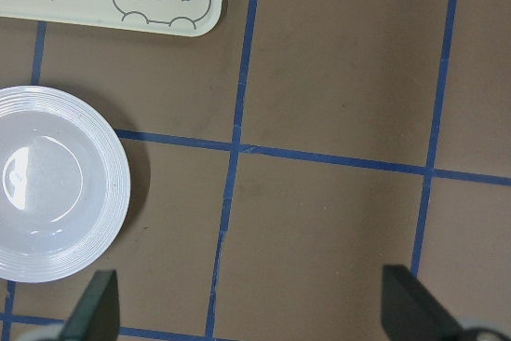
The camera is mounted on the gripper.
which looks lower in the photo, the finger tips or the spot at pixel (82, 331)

the spot at pixel (82, 331)

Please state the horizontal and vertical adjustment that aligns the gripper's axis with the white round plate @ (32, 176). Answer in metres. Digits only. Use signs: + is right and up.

(-0.227, -0.045)

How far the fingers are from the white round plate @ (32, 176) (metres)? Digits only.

0.414

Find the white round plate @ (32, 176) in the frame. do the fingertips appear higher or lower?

lower

